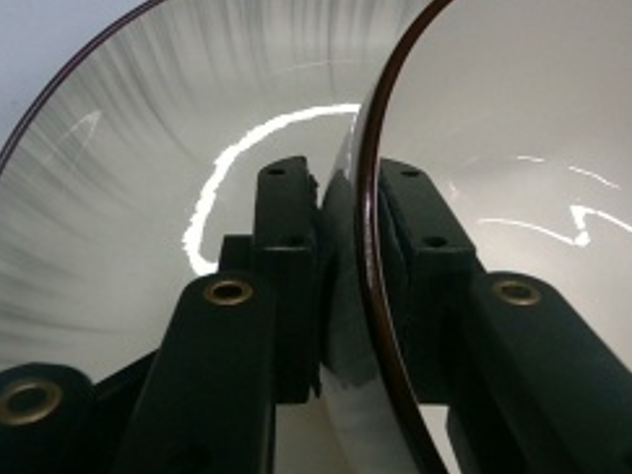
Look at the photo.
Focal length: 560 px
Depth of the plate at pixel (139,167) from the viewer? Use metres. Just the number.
0.122
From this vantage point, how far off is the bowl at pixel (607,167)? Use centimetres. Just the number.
14.1
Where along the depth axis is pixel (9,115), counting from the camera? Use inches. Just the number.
5.2
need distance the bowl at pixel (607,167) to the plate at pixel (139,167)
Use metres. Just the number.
0.112
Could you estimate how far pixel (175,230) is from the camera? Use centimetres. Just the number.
12.6
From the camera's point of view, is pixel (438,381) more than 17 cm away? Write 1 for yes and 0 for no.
0
